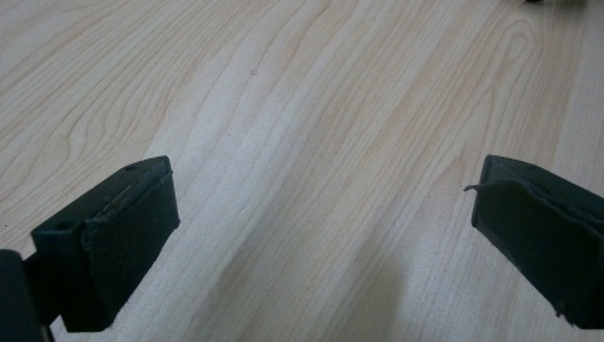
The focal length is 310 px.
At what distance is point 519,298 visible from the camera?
0.394 ft

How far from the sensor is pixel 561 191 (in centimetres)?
6.7

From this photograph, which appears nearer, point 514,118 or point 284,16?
point 514,118

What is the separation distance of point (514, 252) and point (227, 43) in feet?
0.545

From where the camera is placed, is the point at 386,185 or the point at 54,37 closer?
the point at 386,185

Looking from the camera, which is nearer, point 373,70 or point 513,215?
point 513,215

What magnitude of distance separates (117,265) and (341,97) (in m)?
0.127

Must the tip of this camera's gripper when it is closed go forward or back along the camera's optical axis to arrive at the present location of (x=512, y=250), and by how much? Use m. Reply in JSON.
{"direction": "back", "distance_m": 0.036}

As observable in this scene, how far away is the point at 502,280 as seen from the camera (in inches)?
4.84

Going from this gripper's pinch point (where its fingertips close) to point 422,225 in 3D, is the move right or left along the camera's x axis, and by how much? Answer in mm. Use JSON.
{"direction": "right", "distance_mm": 42}

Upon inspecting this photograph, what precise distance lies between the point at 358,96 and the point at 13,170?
16.4 cm

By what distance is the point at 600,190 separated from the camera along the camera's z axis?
143 mm

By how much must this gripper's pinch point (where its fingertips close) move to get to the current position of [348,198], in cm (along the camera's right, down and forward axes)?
(1.0, 1.0, 2.5)

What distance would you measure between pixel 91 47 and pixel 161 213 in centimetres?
14.4

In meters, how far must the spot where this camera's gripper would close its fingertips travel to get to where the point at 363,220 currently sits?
0.032

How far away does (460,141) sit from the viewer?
0.497ft

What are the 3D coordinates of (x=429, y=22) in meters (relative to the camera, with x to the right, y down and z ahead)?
(0.079, -0.092, 0.190)

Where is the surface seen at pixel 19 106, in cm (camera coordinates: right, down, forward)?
(-13.9, -3.2, 15.1)

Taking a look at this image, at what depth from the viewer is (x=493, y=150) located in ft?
0.493

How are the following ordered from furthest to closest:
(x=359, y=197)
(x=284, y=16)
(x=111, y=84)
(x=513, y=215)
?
(x=284, y=16) > (x=111, y=84) > (x=359, y=197) > (x=513, y=215)

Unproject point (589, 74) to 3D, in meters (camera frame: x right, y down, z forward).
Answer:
(0.164, -0.055, 0.176)

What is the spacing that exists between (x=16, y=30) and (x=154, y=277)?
0.168m

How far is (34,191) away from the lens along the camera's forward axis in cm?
13.2

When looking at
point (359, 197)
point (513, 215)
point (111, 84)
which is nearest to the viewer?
point (513, 215)

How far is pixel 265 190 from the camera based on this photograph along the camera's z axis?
0.447 ft

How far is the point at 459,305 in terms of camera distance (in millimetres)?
118

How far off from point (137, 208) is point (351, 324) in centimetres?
8.6
